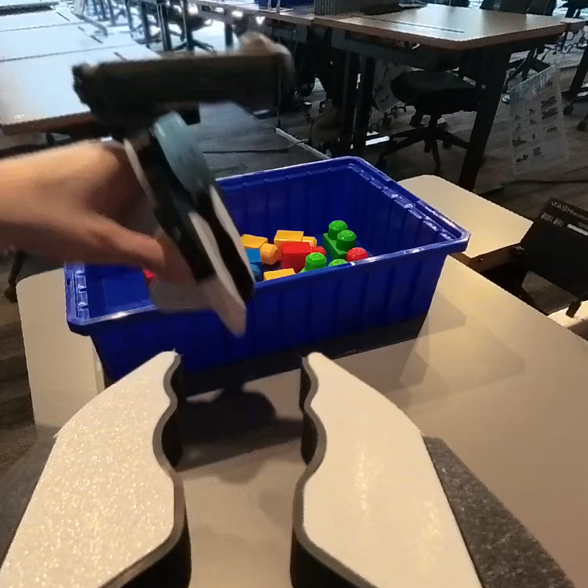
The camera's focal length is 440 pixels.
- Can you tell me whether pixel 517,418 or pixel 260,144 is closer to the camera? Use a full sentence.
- Comparing pixel 517,418 and pixel 260,144, the smaller distance from the camera belongs to pixel 517,418.
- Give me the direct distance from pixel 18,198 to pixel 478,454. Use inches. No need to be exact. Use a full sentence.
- The vector from pixel 18,198 to pixel 478,454 has a length of 16 inches.
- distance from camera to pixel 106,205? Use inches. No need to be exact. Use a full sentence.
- Pixel 106,205 has a depth from the camera of 11 inches.
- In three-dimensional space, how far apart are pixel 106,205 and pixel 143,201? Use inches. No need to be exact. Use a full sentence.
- As the crow flies, pixel 106,205 to pixel 143,201 is 1 inch.
